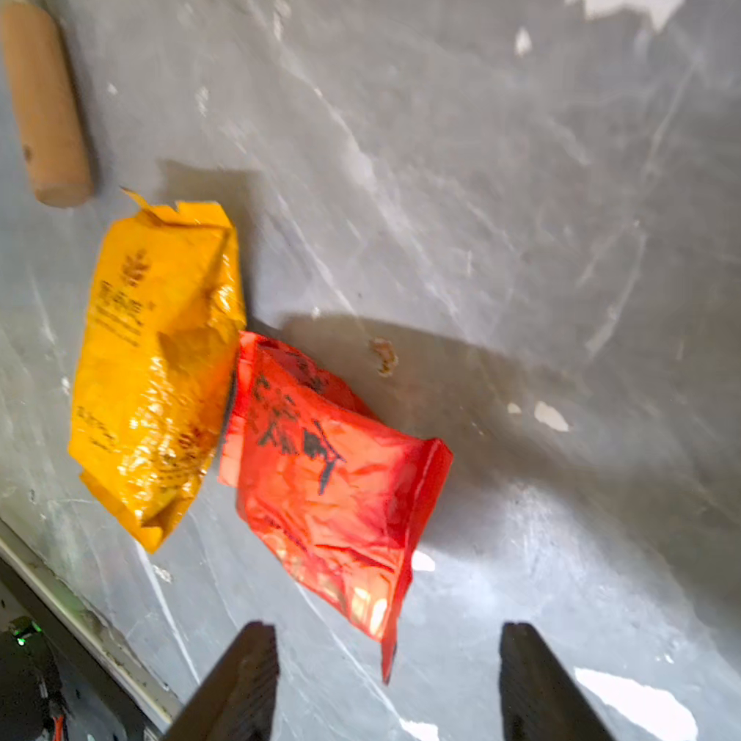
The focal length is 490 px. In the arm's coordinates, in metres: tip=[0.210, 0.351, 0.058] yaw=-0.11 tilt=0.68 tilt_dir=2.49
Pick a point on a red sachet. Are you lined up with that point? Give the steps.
Red sachet: at (330, 488)
Where the gripper would land if lowered straight down: (382, 649)
Gap right in the image: about -0.029 m
Gap up in the image: about 0.018 m
Image right, in the arm's axes = (cos(yaw), sin(yaw)) = (cos(-0.11), sin(-0.11)) = (0.994, -0.110)
Image up, in the arm's axes = (-sin(yaw), cos(yaw)) = (0.110, 0.994)
Move = gap right * image right + gap up * image up = -0.029 * (0.994, -0.110) + 0.018 * (0.110, 0.994) = (-0.027, 0.021) m
Goal = tip + move = (0.210, 0.351) + (-0.027, 0.021) = (0.183, 0.372) m
Length of the move = sqrt((-0.027)^2 + 0.021^2) = 0.034 m
Lined up (within 0.02 m)? 0.034 >= 0.02, so no
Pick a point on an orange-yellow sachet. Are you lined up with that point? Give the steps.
Orange-yellow sachet: at (155, 374)
Where the gripper would land if lowered straight down: (382, 649)
Gap right in the image: about -0.099 m
Gap up in the image: about 0.039 m
Image right, in the arm's axes = (cos(yaw), sin(yaw)) = (cos(-0.11), sin(-0.11)) = (0.994, -0.110)
Image up, in the arm's axes = (-sin(yaw), cos(yaw)) = (0.110, 0.994)
Move = gap right * image right + gap up * image up = -0.099 * (0.994, -0.110) + 0.039 * (0.110, 0.994) = (-0.094, 0.050) m
Goal = tip + move = (0.210, 0.351) + (-0.094, 0.050) = (0.116, 0.401) m
Length of the move = sqrt((-0.094)^2 + 0.050^2) = 0.106 m
Lined up (within 0.02 m)? 0.106 >= 0.02, so no
